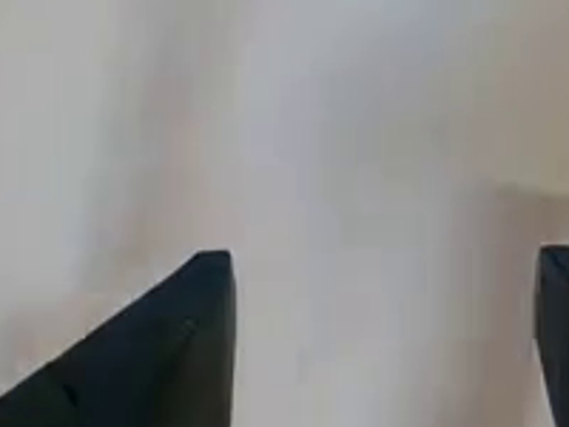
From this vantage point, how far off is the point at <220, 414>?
Looks like 10.0 centimetres.

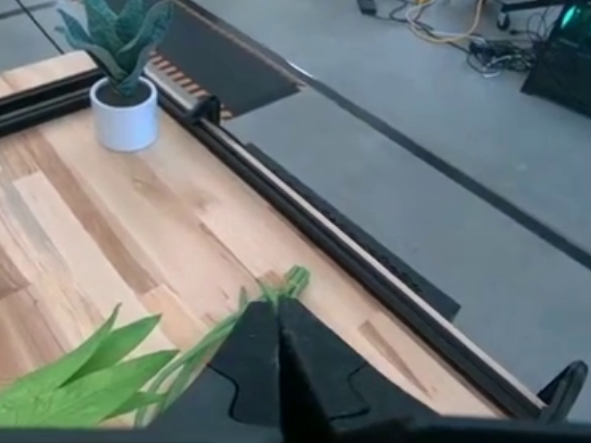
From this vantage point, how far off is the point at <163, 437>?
Looks like 3.3 centimetres.

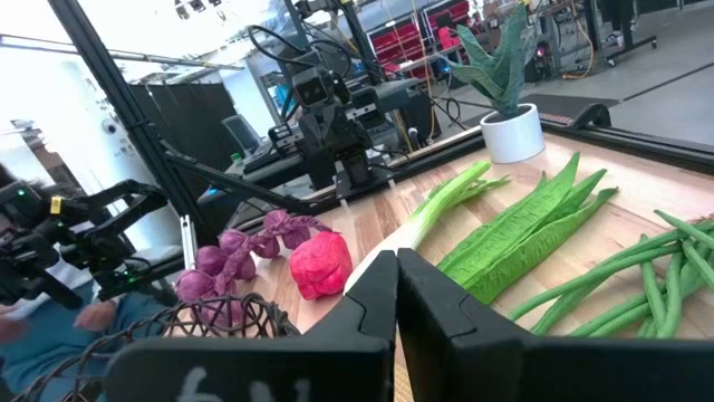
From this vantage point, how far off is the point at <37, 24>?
Looks like 321.6 centimetres.

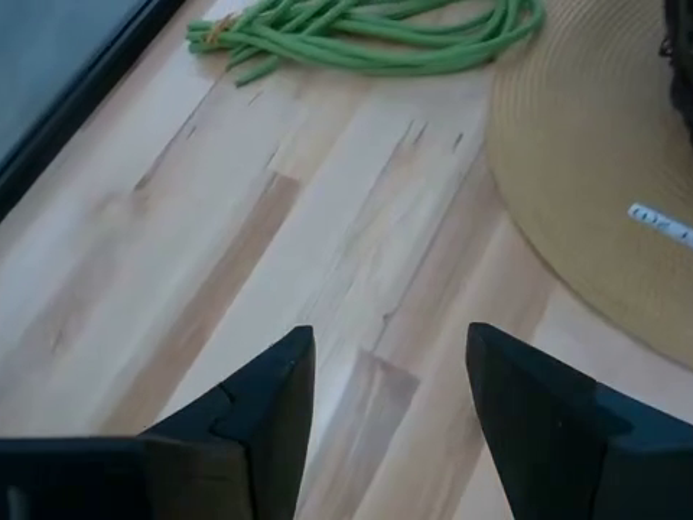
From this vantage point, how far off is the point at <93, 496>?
Looks like 3.7 centimetres.

